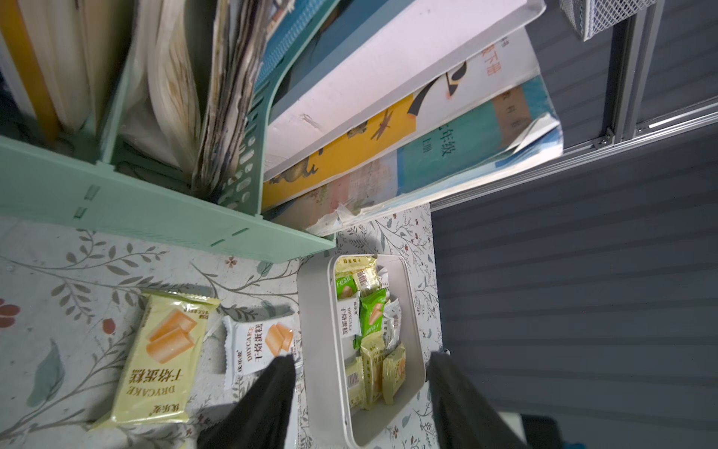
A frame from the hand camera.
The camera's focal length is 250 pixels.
Suppose the mint green file organiser at (165, 217) doesn't move. Would the white packet at (260, 340) have to travel farther from the camera or closer to the camera to reach it?
closer
When the mint green file organiser at (165, 217) is moved to the storage box at (337, 427), does it go right or left in the photo?
right
Which direction should the gripper move sideways to give the yellow packet at (160, 367) a wide berth?
right
Which lateral direction increases the gripper's distance from the white packet at (260, 340)?
right
In camera depth, does carrying the mint green file organiser at (165, 217) to the storage box at (337, 427) take it farther from the lens or closer to the lens?
farther
